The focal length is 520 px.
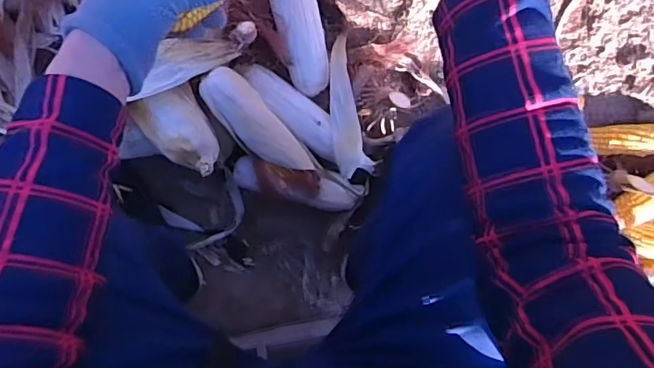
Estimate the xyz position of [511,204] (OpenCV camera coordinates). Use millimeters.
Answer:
(116, 13, 325)

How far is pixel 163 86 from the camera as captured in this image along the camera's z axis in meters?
0.616

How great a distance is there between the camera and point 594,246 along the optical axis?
30.9 cm

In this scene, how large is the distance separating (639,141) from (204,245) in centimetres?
65.5

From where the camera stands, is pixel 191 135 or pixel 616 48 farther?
pixel 616 48

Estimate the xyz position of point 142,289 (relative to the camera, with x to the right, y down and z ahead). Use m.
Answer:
(-0.147, 0.084, 0.410)

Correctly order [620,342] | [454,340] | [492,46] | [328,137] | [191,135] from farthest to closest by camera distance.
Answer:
[328,137] > [191,135] > [454,340] > [492,46] > [620,342]

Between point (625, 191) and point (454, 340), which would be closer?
point (454, 340)

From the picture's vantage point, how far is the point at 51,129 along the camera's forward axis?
0.291 meters

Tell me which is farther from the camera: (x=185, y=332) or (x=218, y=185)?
(x=218, y=185)

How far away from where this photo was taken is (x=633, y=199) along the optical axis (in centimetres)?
75.4

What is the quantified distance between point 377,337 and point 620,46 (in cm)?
56.1

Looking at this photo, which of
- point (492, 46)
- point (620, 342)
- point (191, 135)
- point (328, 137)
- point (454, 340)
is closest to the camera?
point (620, 342)

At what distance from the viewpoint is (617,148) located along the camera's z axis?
76.5 centimetres

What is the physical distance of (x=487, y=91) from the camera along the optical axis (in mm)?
335

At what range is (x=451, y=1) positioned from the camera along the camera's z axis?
0.349 metres

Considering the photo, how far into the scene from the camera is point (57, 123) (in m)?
0.294

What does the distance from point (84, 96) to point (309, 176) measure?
40.2 centimetres

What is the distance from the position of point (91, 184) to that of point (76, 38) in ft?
0.293

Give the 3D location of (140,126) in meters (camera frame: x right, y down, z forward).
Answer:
(-0.237, -0.073, 0.654)

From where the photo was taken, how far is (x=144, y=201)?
0.719m

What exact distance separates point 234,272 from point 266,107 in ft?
0.842

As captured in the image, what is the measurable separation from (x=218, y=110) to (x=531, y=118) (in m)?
0.417
